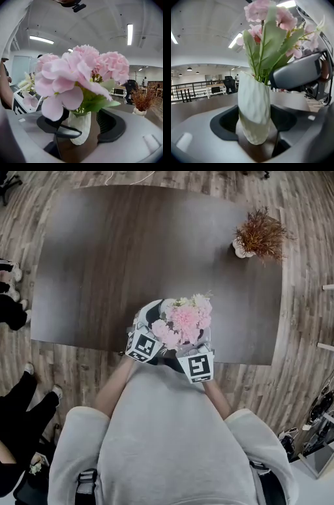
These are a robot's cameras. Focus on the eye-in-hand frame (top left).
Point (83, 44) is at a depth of 297 cm.
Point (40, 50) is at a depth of 225 cm.
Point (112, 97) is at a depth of 266 cm.
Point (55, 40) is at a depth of 228 cm.
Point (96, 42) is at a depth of 266 cm.
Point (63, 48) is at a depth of 322 cm.
